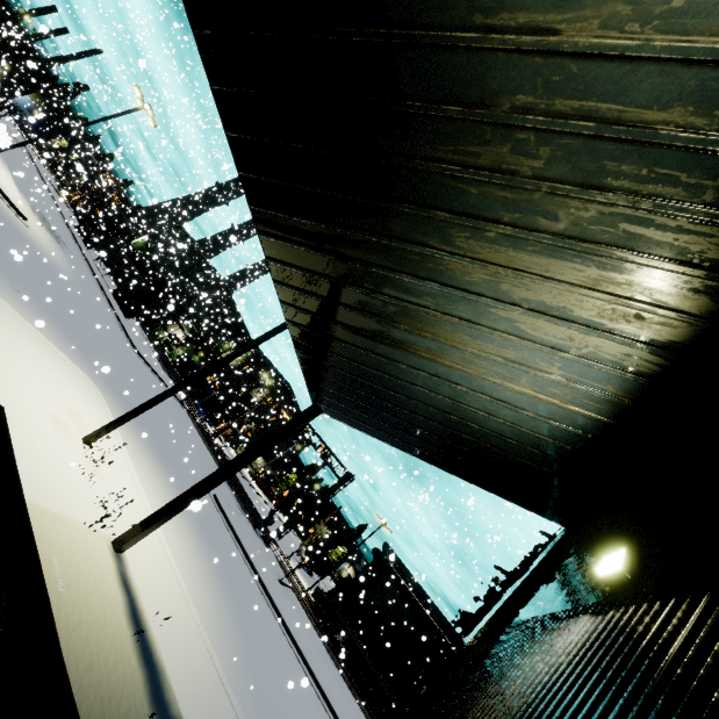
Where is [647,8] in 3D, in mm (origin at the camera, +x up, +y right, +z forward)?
(2150, 1766, 2302)

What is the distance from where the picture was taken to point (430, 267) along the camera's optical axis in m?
4.56

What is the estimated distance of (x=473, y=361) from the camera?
5408 mm

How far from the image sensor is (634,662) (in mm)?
2161

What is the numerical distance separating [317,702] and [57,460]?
15958 millimetres

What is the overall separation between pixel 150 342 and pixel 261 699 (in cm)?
4451

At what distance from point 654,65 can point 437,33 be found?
1.52 metres

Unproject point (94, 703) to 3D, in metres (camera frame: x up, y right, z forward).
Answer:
(-4.57, -3.52, 4.89)

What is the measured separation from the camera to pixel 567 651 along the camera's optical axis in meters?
3.11

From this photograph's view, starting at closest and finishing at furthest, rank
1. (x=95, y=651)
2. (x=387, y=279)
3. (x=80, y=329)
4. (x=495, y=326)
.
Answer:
(x=495, y=326)
(x=387, y=279)
(x=95, y=651)
(x=80, y=329)

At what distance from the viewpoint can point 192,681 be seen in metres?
7.42

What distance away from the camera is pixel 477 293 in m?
4.48

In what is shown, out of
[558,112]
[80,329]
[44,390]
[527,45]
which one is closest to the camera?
[527,45]

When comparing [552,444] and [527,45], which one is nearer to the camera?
[527,45]

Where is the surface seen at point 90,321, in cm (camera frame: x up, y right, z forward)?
(228, -1595, 2202)

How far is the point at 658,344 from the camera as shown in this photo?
3.83m

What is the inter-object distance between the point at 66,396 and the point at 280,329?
6346mm

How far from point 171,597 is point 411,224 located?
9966mm

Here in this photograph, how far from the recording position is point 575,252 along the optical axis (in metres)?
3.57

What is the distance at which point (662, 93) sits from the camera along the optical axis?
2529mm

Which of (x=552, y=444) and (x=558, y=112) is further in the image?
(x=552, y=444)

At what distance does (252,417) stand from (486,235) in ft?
230
